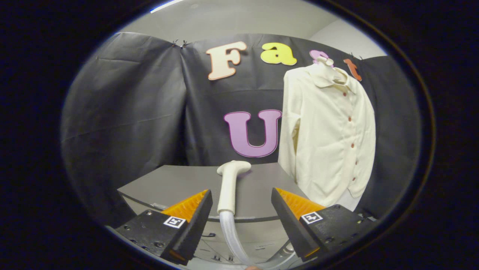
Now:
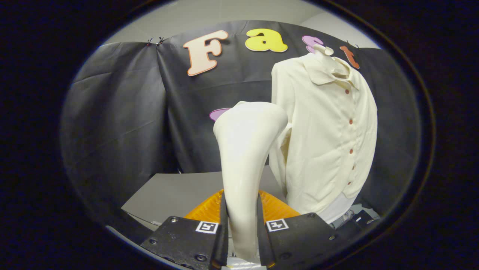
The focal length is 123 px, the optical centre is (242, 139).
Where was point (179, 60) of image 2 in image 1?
[201, 64]
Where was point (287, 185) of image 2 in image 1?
[296, 173]
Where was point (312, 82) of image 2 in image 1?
[315, 85]
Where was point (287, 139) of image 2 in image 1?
[297, 130]
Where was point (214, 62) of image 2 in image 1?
[233, 70]
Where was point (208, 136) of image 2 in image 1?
[220, 138]
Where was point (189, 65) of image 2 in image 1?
[210, 70]
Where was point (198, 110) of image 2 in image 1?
[213, 112]
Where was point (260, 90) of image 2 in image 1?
[271, 97]
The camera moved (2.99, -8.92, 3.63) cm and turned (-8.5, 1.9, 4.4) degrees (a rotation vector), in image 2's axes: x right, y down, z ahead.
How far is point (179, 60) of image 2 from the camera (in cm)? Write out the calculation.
In image 1: (201, 64)
Lens distortion: too large to triangulate
Estimated depth ≈ 45.4 cm
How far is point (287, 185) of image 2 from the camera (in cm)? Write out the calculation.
In image 1: (296, 173)
Lens distortion: too large to triangulate
Estimated depth ≈ 29.8 cm
